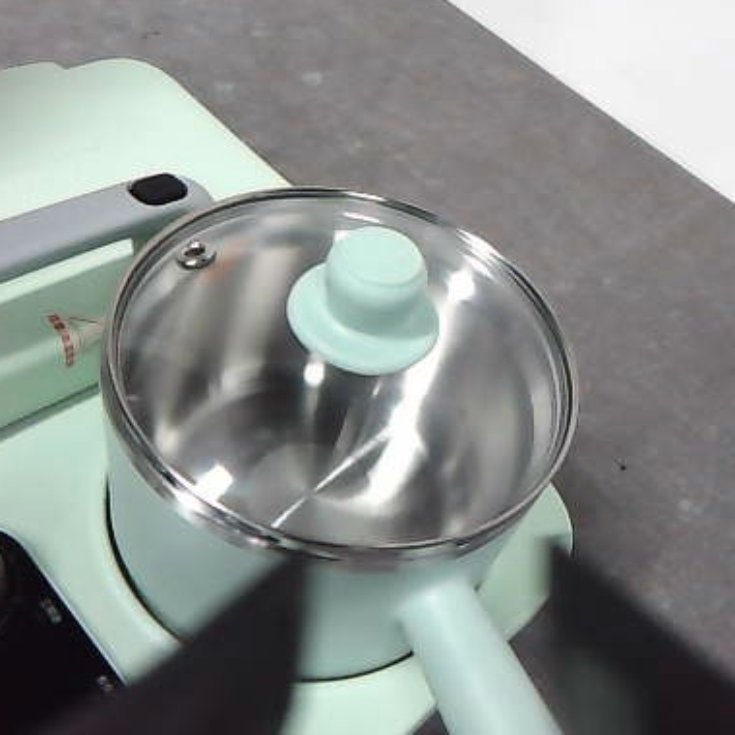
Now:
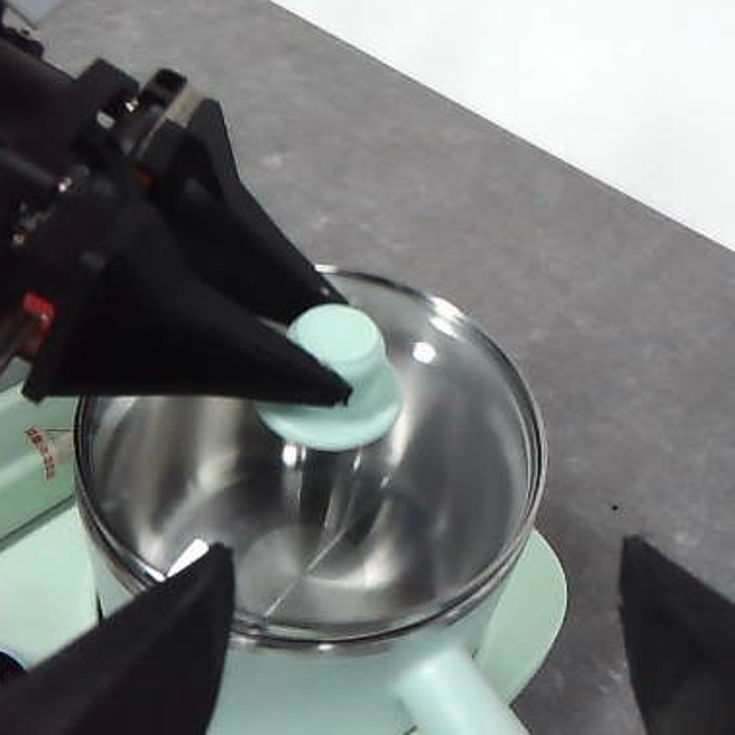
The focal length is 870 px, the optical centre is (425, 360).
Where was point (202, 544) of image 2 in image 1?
[216, 451]
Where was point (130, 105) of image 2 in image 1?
moved
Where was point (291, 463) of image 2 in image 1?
[311, 381]
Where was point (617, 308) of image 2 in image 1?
[646, 270]
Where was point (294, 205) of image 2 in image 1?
[331, 126]
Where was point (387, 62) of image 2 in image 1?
out of view
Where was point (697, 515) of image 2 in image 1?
[703, 484]
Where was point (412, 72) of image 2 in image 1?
[463, 3]
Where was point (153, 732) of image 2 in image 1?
on the gripper
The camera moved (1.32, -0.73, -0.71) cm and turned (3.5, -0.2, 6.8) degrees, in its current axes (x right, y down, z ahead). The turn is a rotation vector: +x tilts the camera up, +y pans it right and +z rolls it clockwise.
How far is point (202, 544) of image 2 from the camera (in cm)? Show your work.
Match in image 1: (216, 451)
Lens distortion: small
With the camera's turn undone = (216, 451) rotated by (-3.5, 0.2, -6.8) degrees = (233, 529)
Shift in x = 233 - 202 = 31 px
Pixels from centre = 233 - 425 = -192 px
Depth = (focal length * move right - pixels from centre * move ahead) / shift = (870 * 1.32 - (-192) * (-0.71)) / 31 = (1148.4 - 136.32) / 31 = 1012.08 / 31 = 32.6 cm
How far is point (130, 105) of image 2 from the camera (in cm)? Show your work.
Match in image 1: it moved, so can't triangulate
Depth ~ 24.7 cm
